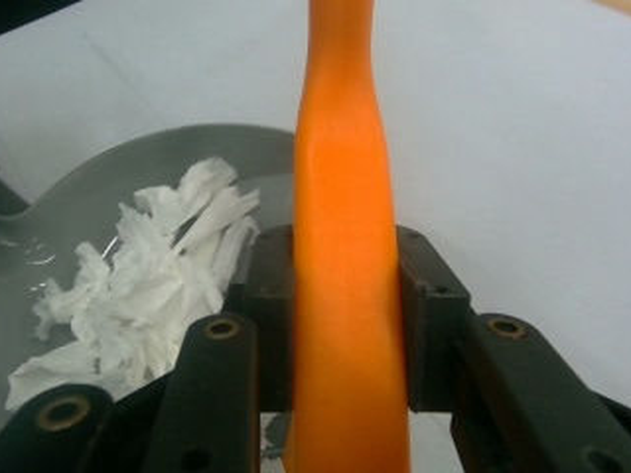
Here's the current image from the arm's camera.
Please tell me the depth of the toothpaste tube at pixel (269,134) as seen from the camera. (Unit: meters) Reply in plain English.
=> I don't see any toothpaste tube in this image.
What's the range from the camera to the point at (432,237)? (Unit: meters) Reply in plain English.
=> From the look of it, the point at (432,237) is 0.223 m from the camera.
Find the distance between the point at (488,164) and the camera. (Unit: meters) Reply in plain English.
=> The depth of the point at (488,164) is 0.247 m.
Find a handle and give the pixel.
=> (346,198)
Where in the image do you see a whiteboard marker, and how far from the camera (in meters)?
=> The camera can't see the whiteboard marker from here.
